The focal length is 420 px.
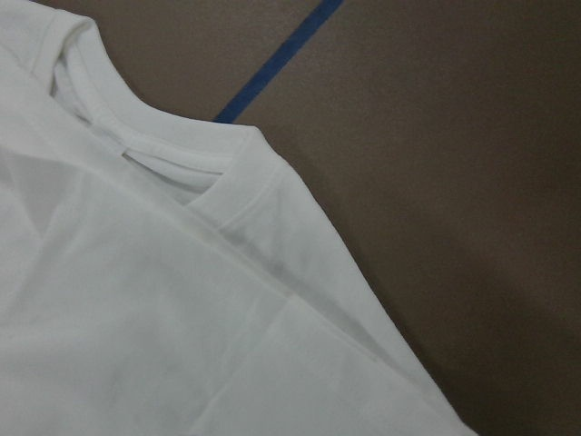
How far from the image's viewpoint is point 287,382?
0.633 ft

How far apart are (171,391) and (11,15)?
0.916 ft

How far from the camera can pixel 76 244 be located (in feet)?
0.790

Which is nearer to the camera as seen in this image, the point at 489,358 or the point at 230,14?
the point at 489,358

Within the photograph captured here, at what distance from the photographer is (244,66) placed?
231 millimetres

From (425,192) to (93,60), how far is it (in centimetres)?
21.6

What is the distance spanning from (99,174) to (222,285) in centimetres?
10.4

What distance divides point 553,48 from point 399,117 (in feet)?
0.236

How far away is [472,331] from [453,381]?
0.075 ft

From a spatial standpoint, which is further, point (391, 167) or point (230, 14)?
point (230, 14)

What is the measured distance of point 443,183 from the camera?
0.626 ft

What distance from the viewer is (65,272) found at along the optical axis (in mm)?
240

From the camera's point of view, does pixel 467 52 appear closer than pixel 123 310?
Yes

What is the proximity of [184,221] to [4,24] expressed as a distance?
0.213 m

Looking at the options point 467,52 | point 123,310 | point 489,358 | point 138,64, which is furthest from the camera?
point 138,64

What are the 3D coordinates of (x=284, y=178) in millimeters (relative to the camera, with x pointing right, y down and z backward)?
(-4, -19, -209)

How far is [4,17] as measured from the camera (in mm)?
294

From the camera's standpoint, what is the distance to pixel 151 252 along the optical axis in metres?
0.225

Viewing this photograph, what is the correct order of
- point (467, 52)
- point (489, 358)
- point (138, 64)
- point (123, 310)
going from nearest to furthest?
point (489, 358) → point (467, 52) → point (123, 310) → point (138, 64)

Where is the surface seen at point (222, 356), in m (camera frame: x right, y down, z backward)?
(-0.033, 0.068, -0.204)

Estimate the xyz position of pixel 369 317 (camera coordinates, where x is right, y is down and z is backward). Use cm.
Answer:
(3.5, 4.5, -18.7)

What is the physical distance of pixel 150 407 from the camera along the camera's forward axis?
0.687 ft

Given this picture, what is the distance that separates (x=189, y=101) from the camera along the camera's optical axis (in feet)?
0.782
